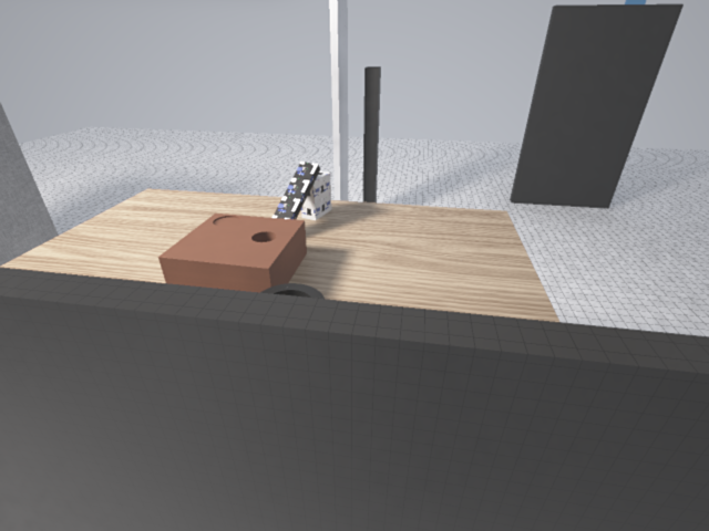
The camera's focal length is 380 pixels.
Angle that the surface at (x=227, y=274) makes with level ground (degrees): 90 deg
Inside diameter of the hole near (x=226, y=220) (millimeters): 54 millimeters
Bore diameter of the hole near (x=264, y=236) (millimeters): 46 millimeters
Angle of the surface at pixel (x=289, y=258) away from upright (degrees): 0 deg
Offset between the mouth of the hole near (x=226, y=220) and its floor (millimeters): 4 millimeters
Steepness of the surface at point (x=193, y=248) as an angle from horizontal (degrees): 0 deg
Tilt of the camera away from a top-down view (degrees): 59 deg
